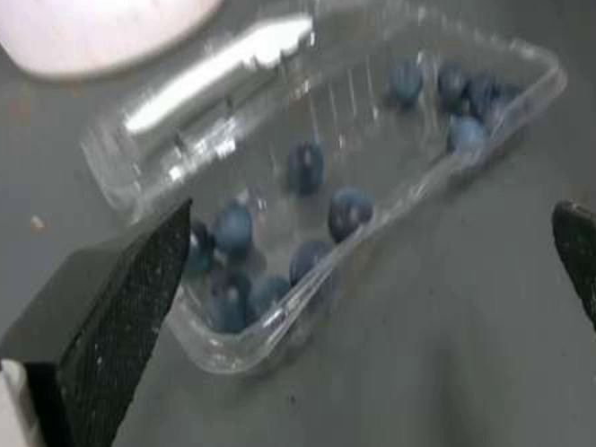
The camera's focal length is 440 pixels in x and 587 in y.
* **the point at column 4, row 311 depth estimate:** 21cm
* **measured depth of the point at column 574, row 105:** 23cm
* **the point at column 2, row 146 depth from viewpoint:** 29cm
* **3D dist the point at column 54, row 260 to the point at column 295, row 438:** 14cm
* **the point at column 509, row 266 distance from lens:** 18cm
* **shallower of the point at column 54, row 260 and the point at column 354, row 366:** the point at column 354, row 366
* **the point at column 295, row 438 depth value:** 16cm
